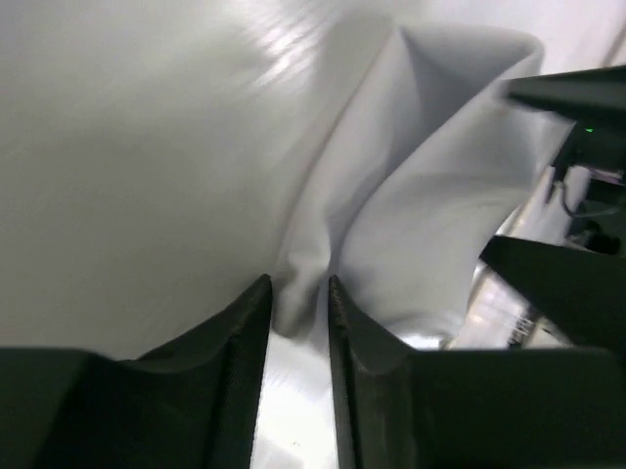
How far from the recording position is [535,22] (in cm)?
27.9

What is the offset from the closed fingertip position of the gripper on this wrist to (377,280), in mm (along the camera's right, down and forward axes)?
(31, 0, 3)

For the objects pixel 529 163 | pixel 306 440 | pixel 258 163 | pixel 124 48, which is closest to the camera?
pixel 124 48

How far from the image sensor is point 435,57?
5.89 inches

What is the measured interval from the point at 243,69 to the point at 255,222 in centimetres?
5.0

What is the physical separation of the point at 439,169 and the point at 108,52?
115mm

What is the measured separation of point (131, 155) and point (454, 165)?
0.112 meters

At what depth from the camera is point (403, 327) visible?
0.152m

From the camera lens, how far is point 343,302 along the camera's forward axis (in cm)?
11.4

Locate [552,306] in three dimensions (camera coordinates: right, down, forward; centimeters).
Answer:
(8.0, 2.3, 12.8)

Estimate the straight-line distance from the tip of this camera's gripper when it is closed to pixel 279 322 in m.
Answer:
0.020

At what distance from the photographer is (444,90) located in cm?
16.0

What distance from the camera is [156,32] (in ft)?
0.294

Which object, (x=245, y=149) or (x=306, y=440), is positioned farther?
(x=306, y=440)

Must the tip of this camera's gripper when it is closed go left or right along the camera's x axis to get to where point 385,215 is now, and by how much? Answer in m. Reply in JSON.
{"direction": "right", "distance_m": 0.035}

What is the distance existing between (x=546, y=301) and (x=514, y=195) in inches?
1.83

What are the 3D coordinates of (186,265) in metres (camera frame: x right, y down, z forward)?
(-0.040, 0.008, 0.120)

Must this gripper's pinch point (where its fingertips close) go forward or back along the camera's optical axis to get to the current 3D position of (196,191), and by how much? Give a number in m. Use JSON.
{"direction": "back", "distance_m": 0.036}

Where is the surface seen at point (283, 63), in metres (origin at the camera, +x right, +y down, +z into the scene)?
(-0.009, -0.055, 0.120)

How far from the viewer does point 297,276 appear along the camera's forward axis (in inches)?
5.71

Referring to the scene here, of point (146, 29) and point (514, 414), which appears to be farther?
point (146, 29)

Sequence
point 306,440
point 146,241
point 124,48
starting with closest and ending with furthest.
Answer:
point 124,48 → point 146,241 → point 306,440

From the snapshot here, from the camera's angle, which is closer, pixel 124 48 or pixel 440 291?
pixel 124 48

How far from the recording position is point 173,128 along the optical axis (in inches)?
3.97

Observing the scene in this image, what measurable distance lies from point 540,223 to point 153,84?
632 mm

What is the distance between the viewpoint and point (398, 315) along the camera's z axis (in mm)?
150
